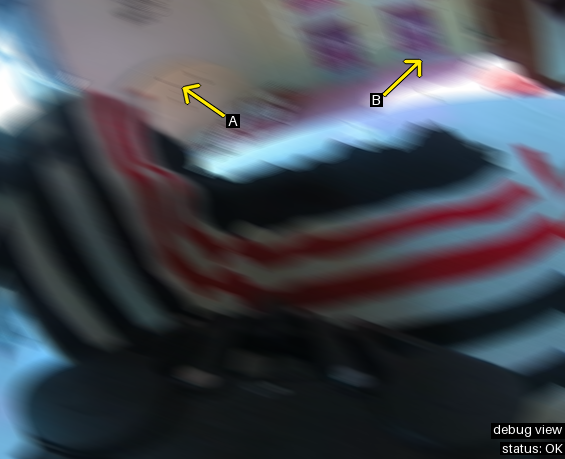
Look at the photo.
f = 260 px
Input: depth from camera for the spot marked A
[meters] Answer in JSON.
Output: {"estimate_m": 1.43}
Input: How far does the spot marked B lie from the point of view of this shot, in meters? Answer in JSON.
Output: {"estimate_m": 1.32}
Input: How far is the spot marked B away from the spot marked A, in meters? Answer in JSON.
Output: {"estimate_m": 1.63}
